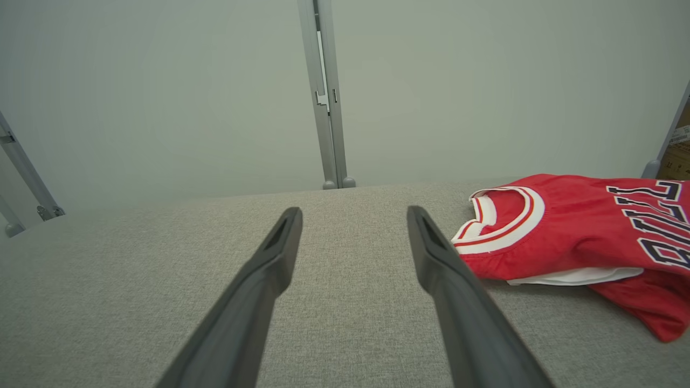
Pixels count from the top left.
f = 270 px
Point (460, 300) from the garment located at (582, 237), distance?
~21.0 cm

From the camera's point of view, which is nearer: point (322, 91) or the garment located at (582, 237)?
Should be the garment located at (582, 237).

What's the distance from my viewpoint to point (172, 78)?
It's roughly 61.3 cm from the lens.

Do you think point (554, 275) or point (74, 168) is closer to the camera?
The closer one is point (554, 275).

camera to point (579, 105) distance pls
62.7 cm, roughly.

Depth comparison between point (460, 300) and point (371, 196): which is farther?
Point (371, 196).

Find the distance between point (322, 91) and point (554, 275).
Best guess: 58.6 cm.

